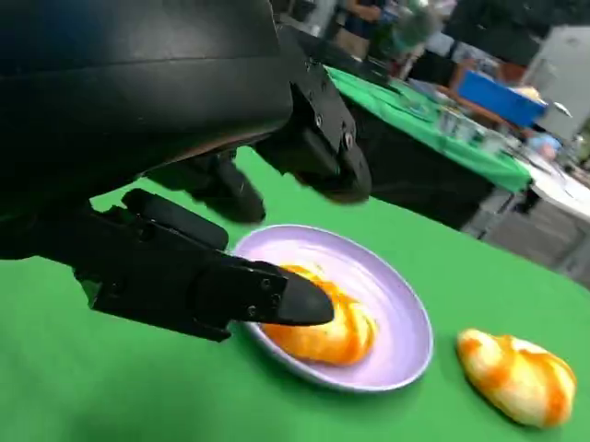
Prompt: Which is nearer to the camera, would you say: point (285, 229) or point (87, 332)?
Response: point (87, 332)

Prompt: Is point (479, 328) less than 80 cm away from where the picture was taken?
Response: Yes

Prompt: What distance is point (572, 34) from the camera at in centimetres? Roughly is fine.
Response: 128

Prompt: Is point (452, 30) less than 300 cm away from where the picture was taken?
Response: Yes

